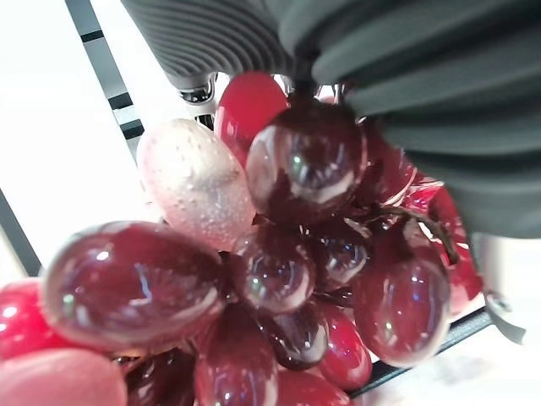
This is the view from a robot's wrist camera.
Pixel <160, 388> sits 7.8 cm from the camera.
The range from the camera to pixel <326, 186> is 6.9 cm.
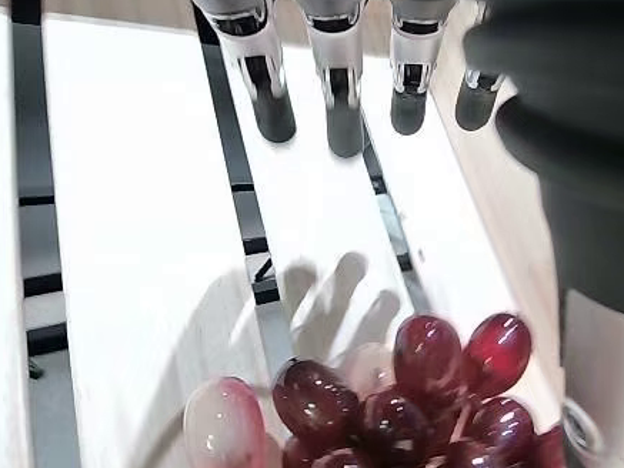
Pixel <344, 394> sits 12.8 cm from the camera.
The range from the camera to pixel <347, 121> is 16.7 cm.
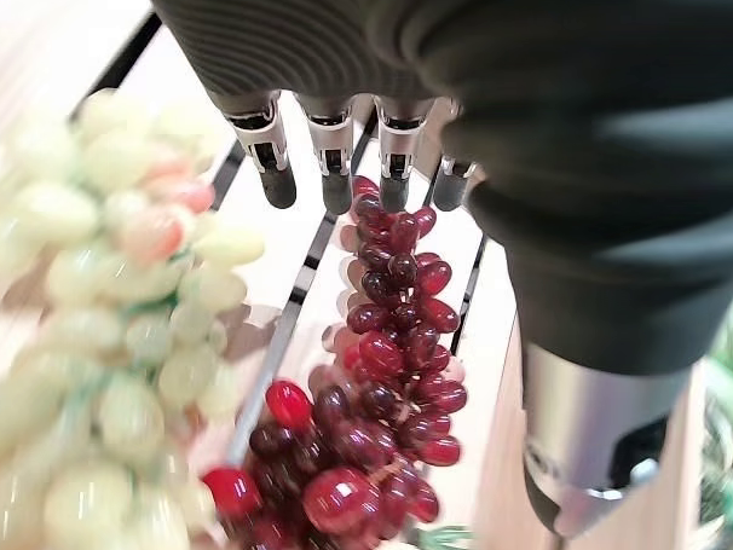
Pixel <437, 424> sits 21.4 cm from the camera.
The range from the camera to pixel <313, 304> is 23.8 cm.
